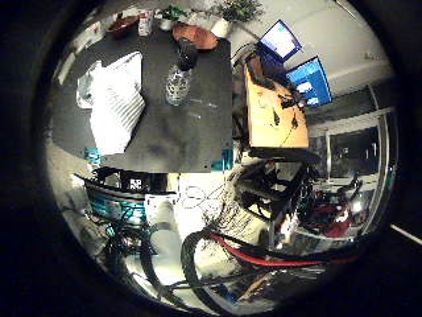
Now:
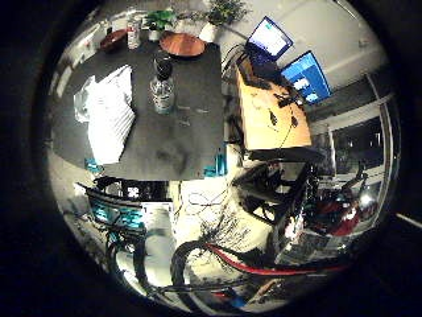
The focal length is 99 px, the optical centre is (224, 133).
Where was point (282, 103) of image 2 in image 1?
[285, 104]
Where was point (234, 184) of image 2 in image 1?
[231, 179]
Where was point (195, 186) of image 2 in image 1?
[195, 180]
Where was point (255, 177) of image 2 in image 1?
[252, 174]
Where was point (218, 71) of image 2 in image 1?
[229, 68]
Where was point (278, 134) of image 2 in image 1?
[280, 133]
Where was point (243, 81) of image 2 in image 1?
[251, 79]
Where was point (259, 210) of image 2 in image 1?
[254, 206]
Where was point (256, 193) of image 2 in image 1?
[253, 189]
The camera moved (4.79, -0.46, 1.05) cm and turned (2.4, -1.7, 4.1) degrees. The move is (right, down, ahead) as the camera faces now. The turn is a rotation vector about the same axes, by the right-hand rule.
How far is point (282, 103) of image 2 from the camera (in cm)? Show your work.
In image 1: (285, 104)
Lens distortion: too large to triangulate
Depth by eye ≈ 74.0 cm
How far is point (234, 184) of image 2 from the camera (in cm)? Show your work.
In image 1: (231, 179)
Lens distortion: small
Corrected for the turn = (231, 179) rotated by (-2.4, 1.7, -4.1) degrees = (238, 184)
Parallax in x = 238 - 234 = 4 px, too small to triangulate
Depth by eye ≈ 121.4 cm
